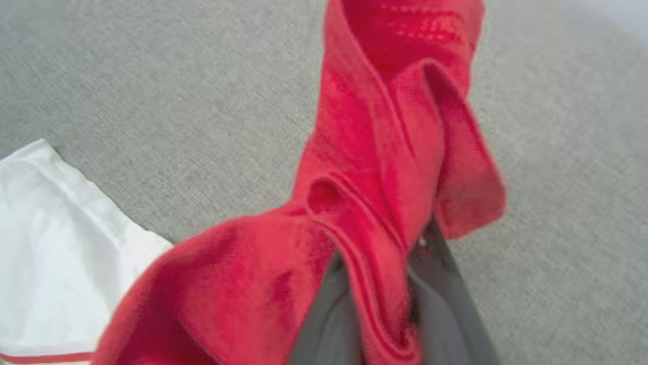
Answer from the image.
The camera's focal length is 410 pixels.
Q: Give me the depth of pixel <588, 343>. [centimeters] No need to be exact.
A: 19 centimeters
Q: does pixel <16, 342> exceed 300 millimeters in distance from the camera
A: no
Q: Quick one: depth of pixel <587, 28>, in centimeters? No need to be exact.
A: 29 centimeters
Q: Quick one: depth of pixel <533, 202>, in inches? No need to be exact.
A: 9 inches
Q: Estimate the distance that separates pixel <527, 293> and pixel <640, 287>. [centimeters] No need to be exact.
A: 7 centimeters
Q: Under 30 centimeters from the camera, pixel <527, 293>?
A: yes
